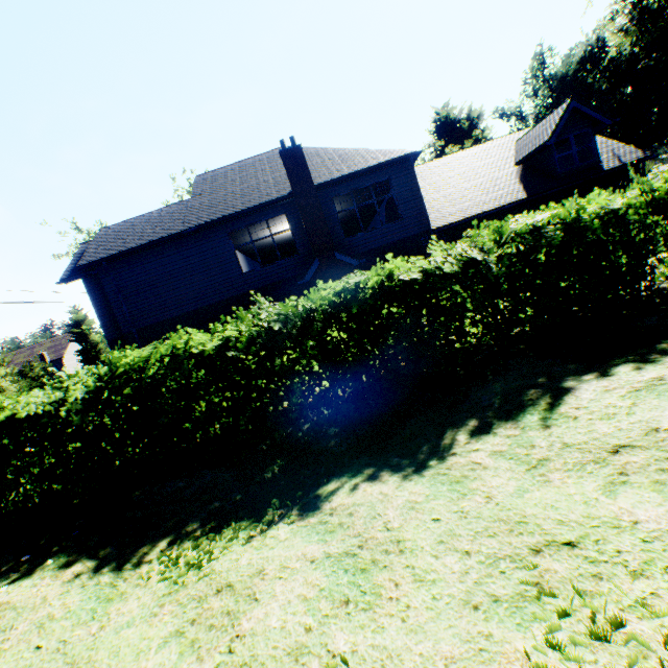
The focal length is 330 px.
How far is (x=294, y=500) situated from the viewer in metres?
4.40

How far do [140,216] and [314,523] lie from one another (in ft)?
61.8

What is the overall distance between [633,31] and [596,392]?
46.4m

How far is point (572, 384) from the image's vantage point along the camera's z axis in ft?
14.2

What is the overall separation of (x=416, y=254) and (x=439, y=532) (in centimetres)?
1406

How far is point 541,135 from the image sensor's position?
15875mm

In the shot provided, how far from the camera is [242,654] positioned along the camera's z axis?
2418mm

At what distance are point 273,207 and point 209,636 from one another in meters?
15.1

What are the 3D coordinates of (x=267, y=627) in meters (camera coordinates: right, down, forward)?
(-0.51, 2.24, 2.55)

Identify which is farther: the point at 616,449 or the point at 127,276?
the point at 127,276

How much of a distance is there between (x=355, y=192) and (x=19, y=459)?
641 inches

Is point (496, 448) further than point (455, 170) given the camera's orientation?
No

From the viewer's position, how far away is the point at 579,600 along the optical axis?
7.03 ft

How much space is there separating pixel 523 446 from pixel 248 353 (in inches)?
172

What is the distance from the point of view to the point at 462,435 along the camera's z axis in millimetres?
4387

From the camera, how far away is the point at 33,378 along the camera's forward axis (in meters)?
35.8

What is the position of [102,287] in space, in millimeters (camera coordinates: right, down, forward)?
(-10983, -2207, 15867)

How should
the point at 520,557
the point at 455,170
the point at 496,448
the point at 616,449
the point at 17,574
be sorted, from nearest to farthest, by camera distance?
the point at 520,557
the point at 616,449
the point at 496,448
the point at 17,574
the point at 455,170

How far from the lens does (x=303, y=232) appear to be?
15367 millimetres

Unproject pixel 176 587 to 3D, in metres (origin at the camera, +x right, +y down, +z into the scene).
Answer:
(-1.66, 2.68, 3.54)

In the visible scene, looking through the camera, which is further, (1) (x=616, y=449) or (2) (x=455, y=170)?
(2) (x=455, y=170)

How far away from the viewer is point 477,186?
1689 centimetres

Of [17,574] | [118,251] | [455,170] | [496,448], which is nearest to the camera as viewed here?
[496,448]
